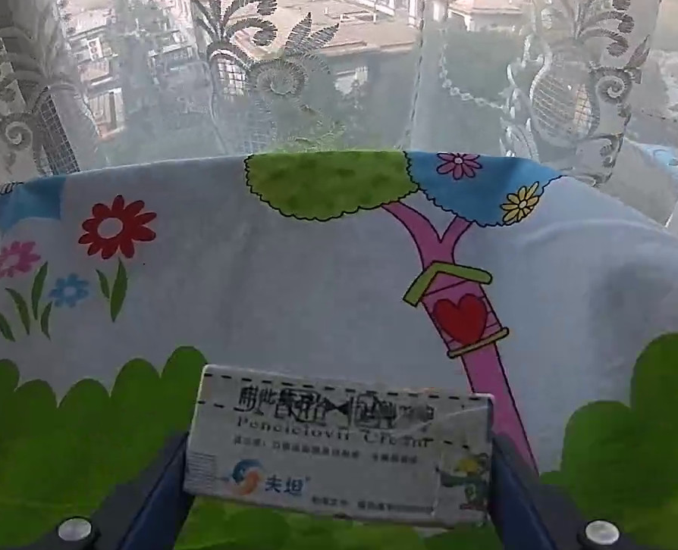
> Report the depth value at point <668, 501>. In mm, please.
That's 99 mm.
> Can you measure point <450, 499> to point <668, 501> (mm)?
Just about 74 mm.
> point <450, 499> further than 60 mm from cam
yes
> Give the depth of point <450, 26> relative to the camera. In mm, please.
Around 211 mm.
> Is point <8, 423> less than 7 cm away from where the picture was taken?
no
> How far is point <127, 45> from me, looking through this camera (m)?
Depth: 0.206 m.
